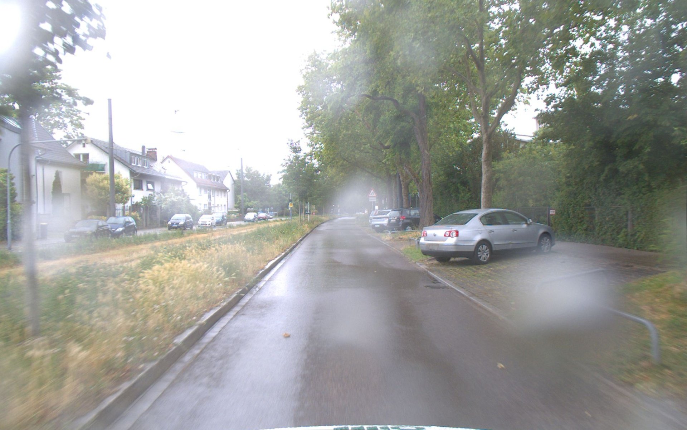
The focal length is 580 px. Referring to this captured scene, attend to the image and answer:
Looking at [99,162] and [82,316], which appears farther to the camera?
[99,162]

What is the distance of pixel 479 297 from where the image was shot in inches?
417

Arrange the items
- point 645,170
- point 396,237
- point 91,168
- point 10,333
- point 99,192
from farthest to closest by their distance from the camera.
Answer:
point 91,168, point 99,192, point 396,237, point 645,170, point 10,333

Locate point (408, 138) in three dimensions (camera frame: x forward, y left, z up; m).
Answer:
(35.31, -3.64, 4.22)

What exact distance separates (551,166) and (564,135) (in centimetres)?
998

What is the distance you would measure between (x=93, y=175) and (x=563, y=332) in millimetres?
70446

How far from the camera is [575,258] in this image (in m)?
15.5

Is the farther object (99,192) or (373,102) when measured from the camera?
(99,192)

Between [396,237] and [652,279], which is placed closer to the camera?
[652,279]

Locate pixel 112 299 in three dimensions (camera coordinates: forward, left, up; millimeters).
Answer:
(6684, 2736, -964)

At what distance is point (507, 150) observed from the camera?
3149cm

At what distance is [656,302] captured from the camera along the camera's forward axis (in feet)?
25.9

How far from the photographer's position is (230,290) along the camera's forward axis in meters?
10.1

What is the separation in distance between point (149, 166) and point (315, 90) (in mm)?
42169

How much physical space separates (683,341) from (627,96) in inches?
499

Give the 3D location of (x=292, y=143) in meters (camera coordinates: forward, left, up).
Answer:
(47.99, 4.74, 5.39)

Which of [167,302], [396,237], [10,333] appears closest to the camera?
[10,333]

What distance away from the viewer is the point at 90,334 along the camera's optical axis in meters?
5.83

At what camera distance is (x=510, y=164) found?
31.0 meters

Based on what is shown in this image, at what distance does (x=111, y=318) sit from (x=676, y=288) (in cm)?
752

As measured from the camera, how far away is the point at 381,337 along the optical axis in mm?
7279

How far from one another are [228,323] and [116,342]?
2.48 metres

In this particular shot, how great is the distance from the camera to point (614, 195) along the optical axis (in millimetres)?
19289
